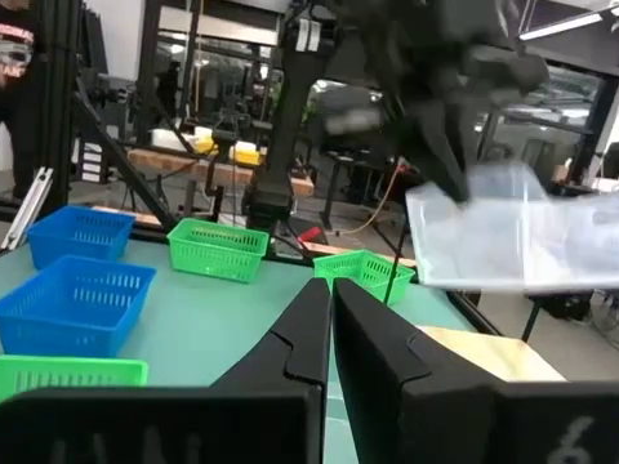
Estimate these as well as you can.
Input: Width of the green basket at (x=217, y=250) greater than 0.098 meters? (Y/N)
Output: Y
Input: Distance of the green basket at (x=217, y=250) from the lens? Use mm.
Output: 636 millimeters
